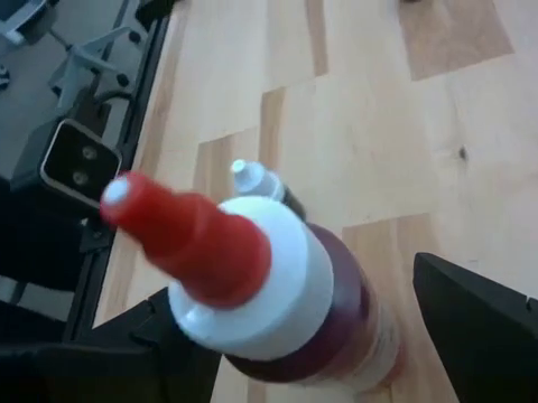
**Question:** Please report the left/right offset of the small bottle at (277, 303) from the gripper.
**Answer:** 1.2 cm to the left or so.

